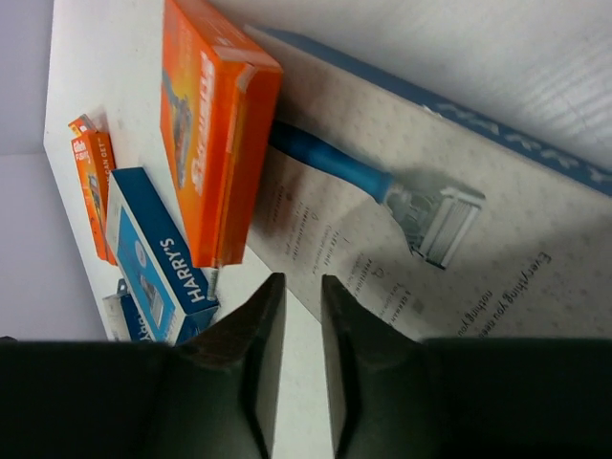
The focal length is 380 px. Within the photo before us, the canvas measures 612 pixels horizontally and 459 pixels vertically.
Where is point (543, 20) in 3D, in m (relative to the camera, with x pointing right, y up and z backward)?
(0.077, 0.067, -0.120)

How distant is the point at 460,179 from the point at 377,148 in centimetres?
3.3

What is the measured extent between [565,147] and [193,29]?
6.11 inches

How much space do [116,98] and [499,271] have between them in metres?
0.46

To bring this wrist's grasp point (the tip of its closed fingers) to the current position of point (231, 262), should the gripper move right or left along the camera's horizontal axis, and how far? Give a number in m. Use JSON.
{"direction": "left", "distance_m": 0.032}

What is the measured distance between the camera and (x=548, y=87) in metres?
0.12

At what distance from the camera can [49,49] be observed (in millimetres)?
632

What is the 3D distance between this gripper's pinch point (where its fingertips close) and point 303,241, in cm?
3.2

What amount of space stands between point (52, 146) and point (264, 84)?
830mm

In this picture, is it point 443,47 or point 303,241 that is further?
point 303,241

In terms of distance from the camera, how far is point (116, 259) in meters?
0.46

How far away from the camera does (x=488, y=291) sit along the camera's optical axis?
0.12 meters

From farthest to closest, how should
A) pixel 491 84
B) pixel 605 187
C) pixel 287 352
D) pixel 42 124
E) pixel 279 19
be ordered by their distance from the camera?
1. pixel 42 124
2. pixel 287 352
3. pixel 279 19
4. pixel 491 84
5. pixel 605 187

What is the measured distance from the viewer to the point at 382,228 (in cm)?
14.2

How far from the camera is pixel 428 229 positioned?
0.13 meters

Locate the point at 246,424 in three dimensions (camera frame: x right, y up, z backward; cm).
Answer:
(-1.0, -3.5, -6.7)

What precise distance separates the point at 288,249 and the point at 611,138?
0.13 m

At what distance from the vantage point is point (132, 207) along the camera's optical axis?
0.38 m

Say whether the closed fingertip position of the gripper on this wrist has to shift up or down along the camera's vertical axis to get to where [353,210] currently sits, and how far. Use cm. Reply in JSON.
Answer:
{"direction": "up", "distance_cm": 2.6}

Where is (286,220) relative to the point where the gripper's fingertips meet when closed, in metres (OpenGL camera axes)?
(-0.006, 0.023, -0.036)

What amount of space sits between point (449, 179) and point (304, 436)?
0.804ft

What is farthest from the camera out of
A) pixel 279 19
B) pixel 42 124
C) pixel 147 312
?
pixel 42 124

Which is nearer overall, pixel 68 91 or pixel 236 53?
pixel 236 53

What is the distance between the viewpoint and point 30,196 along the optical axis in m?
0.83

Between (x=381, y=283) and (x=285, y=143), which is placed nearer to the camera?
(x=381, y=283)

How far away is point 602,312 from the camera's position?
9.5 centimetres

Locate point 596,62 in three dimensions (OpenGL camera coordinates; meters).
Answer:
(0.089, 0.050, -0.113)
